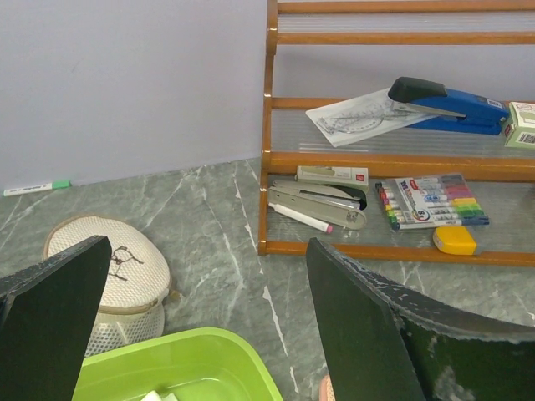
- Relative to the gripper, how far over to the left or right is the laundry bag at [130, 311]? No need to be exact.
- 0.10 metres left
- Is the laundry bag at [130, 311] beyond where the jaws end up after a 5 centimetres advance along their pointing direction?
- Yes
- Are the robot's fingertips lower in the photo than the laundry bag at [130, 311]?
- No
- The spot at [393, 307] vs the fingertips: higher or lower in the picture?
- Lower
